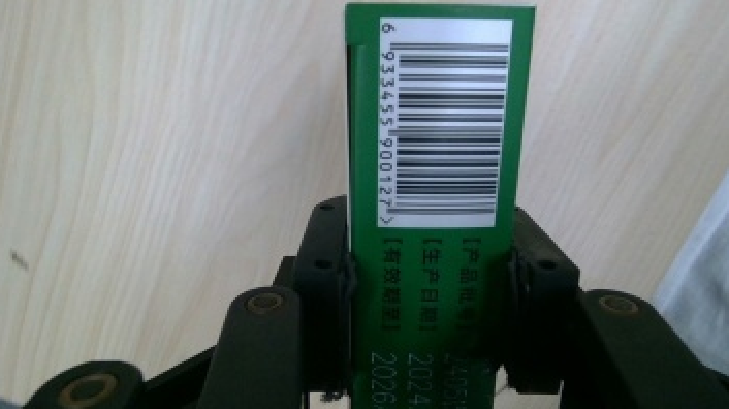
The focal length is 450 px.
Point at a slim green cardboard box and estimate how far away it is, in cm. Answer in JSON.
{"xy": [438, 54], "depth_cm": 7.3}
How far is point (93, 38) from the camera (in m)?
0.256
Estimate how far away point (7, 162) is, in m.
0.278
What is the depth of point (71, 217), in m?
0.284
